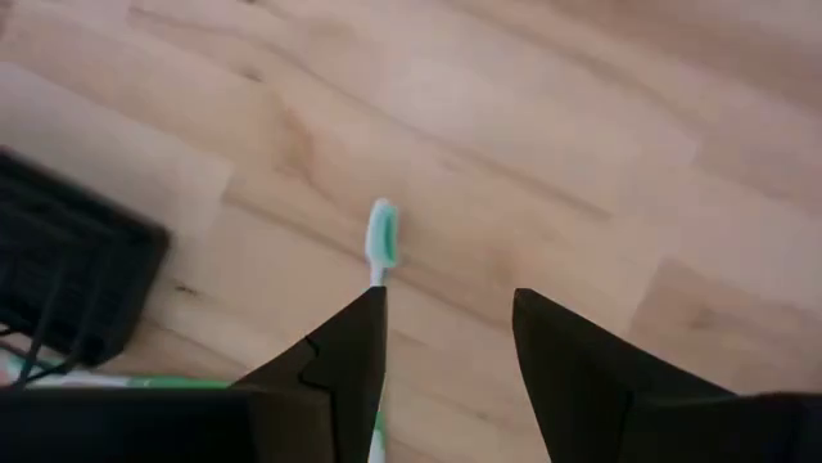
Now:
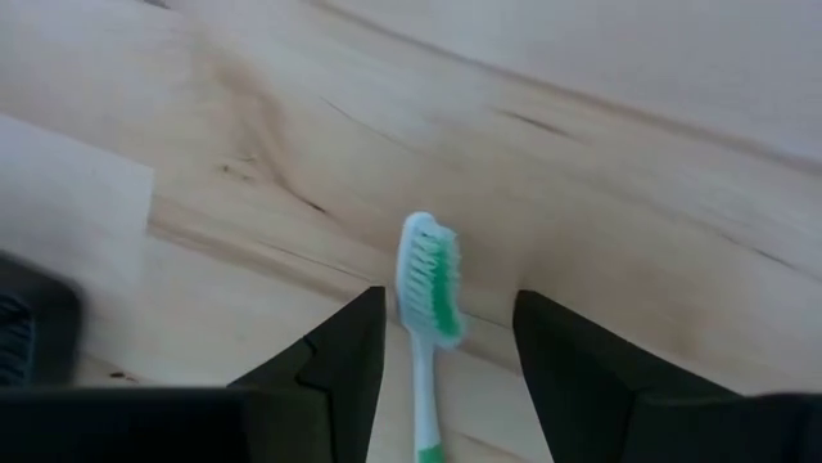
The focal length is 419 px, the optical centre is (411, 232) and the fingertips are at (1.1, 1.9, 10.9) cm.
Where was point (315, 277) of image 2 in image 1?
[320, 233]
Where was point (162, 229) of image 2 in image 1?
[233, 199]
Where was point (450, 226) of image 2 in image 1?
[397, 208]
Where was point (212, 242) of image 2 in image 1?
[262, 209]
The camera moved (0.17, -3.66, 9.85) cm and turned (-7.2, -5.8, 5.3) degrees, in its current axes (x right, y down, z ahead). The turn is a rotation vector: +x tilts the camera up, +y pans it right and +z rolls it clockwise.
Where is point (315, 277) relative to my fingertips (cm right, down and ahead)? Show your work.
Same point in image 1: (320, 233)
Lens distortion: small
With the camera's turn undone = (320, 233) rotated by (7.2, 5.8, -5.3) degrees = (361, 187)
Parallax in y = 187 - 277 = -90 px
Pixels from centre = 187 - 232 = -45 px
Depth = (focal length * move down - pixels from centre * move ahead) / parallax = (419 * (-3.66) - (-45) * 9.85) / (-90) = (-1533.54 - (-443.25)) / (-90) = -1090.29 / (-90) = 12.1 cm
Right of the camera = (x - centre x) * depth / focal length = (315 - 411) * 12.1 / 419 = -2.8 cm
Down from the camera = (y - centre y) * depth / focal length = (277 - 232) * 12.1 / 419 = 1.3 cm
Offset = (right, down, depth) - fingertips = (-2.8, 1.3, 12.1) - (1.1, 1.9, 10.9) = (-3.9, -0.6, 1.2) cm
Between the fingers? maybe
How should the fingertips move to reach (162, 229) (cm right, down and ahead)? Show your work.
Same point in image 1: (233, 199)
Lens distortion: small
With the camera's turn undone = (233, 199) rotated by (7.2, 5.8, -5.3) degrees = (274, 162)
Parallax in x = 274 - 162 = 112 px
Pixels from centre = 274 - 411 = -137 px
Depth = (focal length * move right - pixels from centre * move ahead) / parallax = (419 * 0.17 - (-137) * 9.85) / 112 = (71.23 - (-1349.45)) / 112 = 1420.68 / 112 = 12.7 cm
Right of the camera = (x - centre x) * depth / focal length = (162 - 411) * 12.7 / 419 = -7.5 cm
Down from the camera = (y - centre y) * depth / focal length = (229 - 232) * 12.7 / 419 = -0.1 cm
Offset = (right, down, depth) - fingertips = (-7.5, -0.1, 12.7) - (1.1, 1.9, 10.9) = (-8.6, -2.0, 1.8) cm
Between the fingers? no
